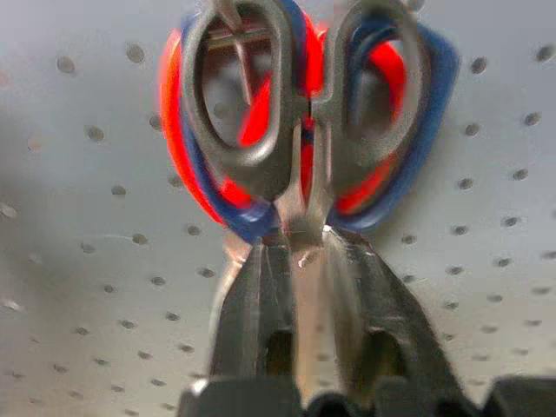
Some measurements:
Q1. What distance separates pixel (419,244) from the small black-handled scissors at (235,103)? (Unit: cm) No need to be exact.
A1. 11 cm

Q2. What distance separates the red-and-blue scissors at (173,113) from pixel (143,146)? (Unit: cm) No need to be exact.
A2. 3 cm

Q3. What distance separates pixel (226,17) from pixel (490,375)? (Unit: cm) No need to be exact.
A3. 26 cm

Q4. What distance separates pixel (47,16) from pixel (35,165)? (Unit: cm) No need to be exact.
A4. 6 cm

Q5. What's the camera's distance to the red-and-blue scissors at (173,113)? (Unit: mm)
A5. 111 mm

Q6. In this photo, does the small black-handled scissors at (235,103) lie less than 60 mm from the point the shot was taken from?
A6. no

